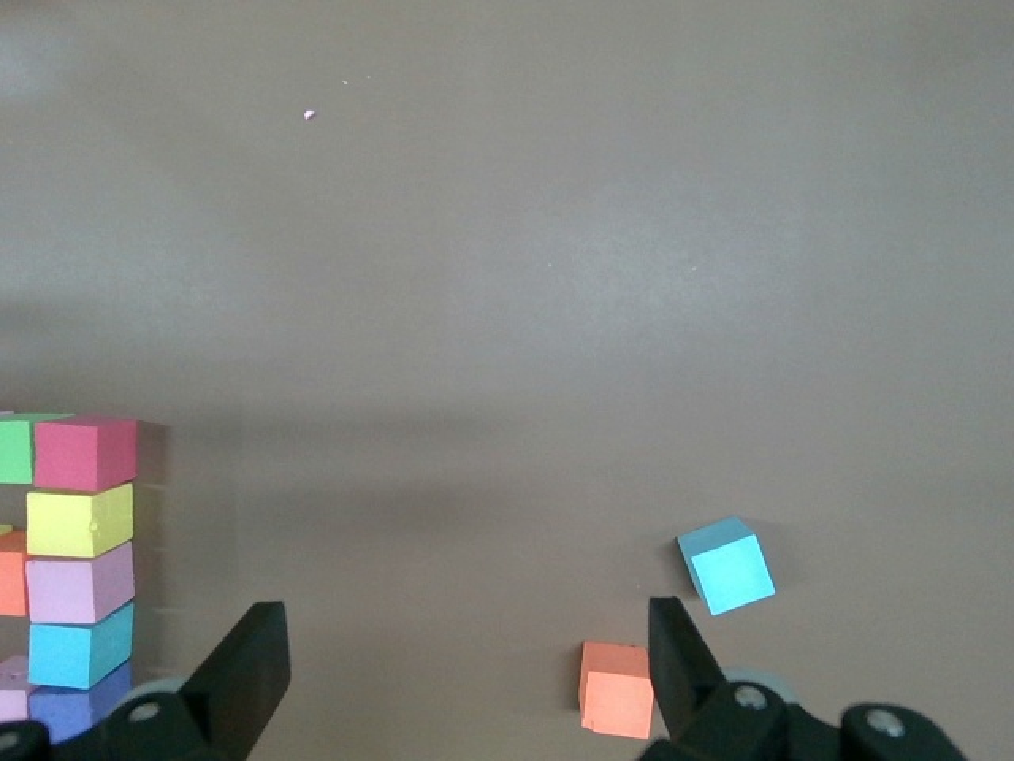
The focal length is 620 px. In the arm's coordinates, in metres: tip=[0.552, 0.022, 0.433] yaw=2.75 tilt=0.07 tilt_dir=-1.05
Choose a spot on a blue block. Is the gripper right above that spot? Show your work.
Blue block: pixel (723, 554)
Going straight down, the gripper lands at: (521, 412)
Offset right in the picture ≈ 0.182 m
Offset up in the picture ≈ -0.125 m
Picture right, in the arm's axes = (cos(yaw), sin(yaw)) = (cos(2.75), sin(2.75)) = (-0.924, 0.382)
Picture up, in the arm's axes = (-sin(yaw), cos(yaw)) = (-0.382, -0.924)
Move = offset right × picture right + offset up × picture up = 0.182 × (-0.924, 0.382) + (-0.125) × (-0.382, -0.924) = (-0.120, 0.185) m
Target = tip + move = (0.552, 0.022) + (-0.120, 0.185) = (0.432, 0.207) m
Length of the move = √((-0.120)² + 0.185²) = 0.221 m
Lined up (within 0.02 m)? 0.221 ≥ 0.02, so no
